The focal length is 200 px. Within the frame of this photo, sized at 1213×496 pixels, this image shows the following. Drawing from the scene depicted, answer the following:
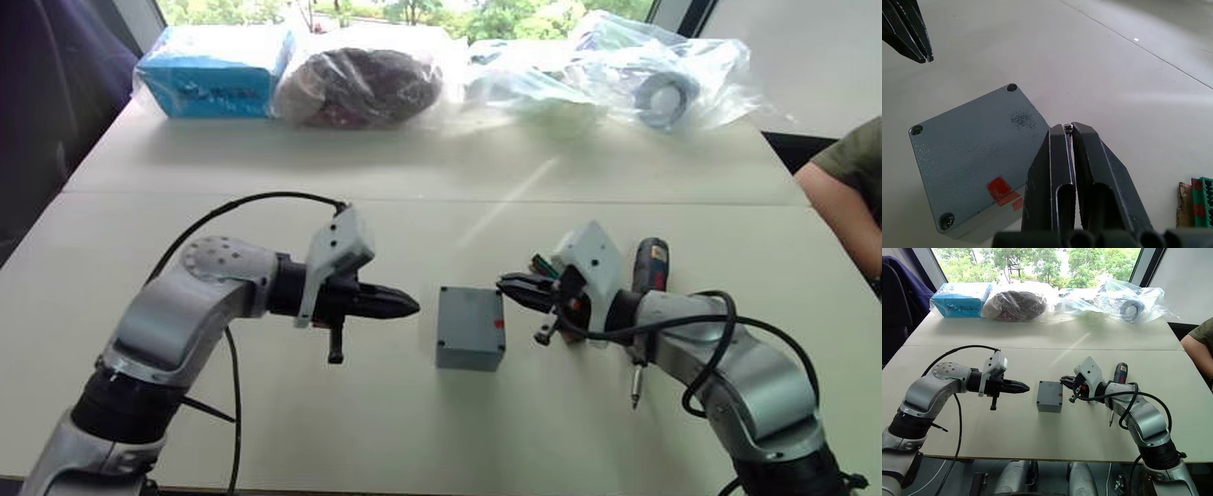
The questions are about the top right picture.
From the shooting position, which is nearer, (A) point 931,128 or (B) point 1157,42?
(A) point 931,128

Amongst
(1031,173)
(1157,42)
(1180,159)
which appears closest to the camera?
(1031,173)

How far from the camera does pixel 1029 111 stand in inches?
5.17

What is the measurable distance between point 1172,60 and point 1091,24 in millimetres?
123

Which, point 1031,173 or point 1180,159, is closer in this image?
point 1031,173

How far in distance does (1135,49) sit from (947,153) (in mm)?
249

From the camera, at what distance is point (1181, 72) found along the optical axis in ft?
0.758

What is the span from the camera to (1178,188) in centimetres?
15.0

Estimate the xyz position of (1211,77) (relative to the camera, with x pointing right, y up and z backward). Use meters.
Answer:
(0.185, 0.050, -0.223)

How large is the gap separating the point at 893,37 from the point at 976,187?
10.5 centimetres

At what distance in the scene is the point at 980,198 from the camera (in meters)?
0.099

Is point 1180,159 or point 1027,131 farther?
point 1180,159

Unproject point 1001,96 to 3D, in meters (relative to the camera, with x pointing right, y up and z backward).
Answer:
(-0.031, 0.018, -0.139)

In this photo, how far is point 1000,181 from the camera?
10.4 cm

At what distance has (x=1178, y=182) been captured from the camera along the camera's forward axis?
0.499 feet

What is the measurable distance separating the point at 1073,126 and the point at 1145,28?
268 millimetres

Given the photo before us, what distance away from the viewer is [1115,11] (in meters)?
0.323

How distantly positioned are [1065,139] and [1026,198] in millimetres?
29

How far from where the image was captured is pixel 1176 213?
0.461 feet

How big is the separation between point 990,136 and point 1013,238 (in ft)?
0.257

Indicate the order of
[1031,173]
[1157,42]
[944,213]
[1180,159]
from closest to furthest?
[1031,173] → [944,213] → [1180,159] → [1157,42]

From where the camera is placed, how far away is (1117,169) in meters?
0.067

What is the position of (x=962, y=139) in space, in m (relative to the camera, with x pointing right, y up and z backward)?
(-0.050, -0.010, -0.119)
